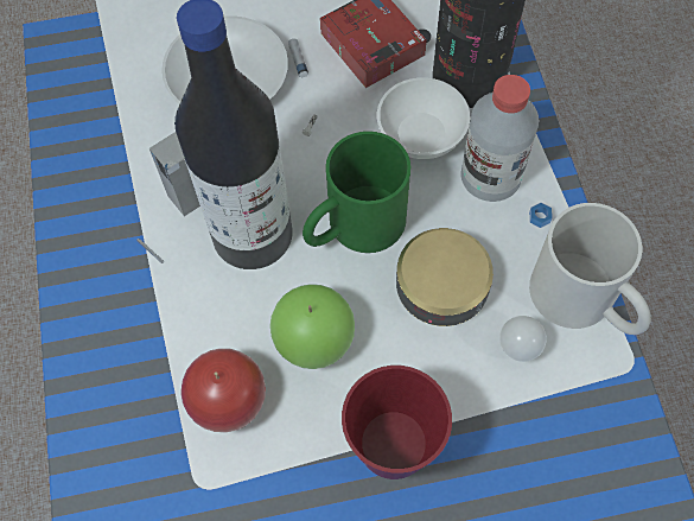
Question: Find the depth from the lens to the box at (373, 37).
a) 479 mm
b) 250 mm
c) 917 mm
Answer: c

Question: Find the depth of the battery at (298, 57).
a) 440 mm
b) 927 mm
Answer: b

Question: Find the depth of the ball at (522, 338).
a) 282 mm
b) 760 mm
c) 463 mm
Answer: b

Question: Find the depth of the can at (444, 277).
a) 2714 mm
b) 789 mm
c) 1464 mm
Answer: b

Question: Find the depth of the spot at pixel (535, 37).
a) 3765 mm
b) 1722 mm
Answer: b

